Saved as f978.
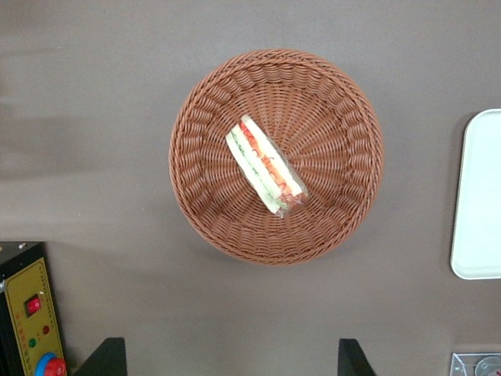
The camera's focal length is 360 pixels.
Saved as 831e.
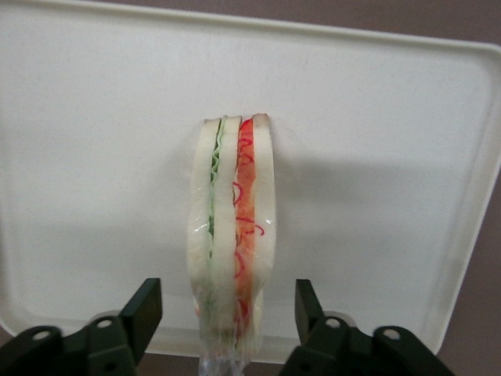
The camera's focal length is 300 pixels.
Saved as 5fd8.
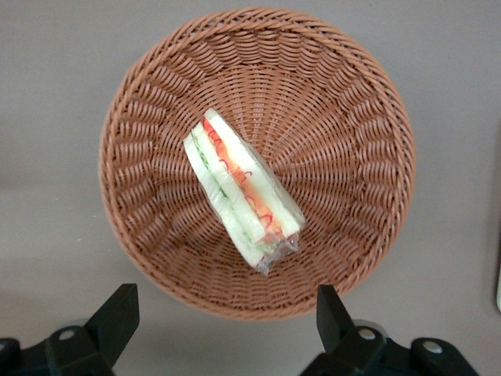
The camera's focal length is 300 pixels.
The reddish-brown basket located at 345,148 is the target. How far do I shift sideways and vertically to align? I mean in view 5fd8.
right: 10.9 centimeters, up: 7.1 centimeters

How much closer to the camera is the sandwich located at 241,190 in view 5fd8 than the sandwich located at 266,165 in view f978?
21.5 centimeters

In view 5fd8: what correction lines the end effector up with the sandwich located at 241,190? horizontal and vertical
right: 0.4 centimeters, up: 4.0 centimeters

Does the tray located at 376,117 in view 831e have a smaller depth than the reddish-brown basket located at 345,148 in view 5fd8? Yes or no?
yes

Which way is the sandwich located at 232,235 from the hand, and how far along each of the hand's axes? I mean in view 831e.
right: 0.2 centimeters, up: 3.0 centimeters, forward: 0.2 centimeters

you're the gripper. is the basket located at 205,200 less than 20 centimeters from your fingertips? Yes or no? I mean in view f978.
no

